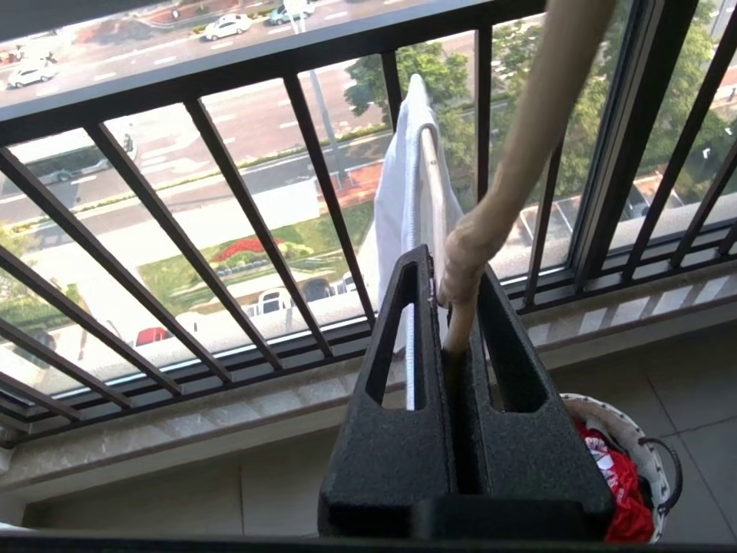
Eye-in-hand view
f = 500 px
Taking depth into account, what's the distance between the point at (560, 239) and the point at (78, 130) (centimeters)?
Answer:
Around 84.9 cm, point to point.
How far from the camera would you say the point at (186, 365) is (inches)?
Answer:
41.6 in or so.
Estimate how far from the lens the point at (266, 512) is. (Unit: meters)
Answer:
About 1.159 m from the camera.
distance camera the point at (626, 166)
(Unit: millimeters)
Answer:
It's about 820 mm away.
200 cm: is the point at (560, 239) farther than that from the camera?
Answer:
no
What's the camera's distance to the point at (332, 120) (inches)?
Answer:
I'd estimate 24.5 in.
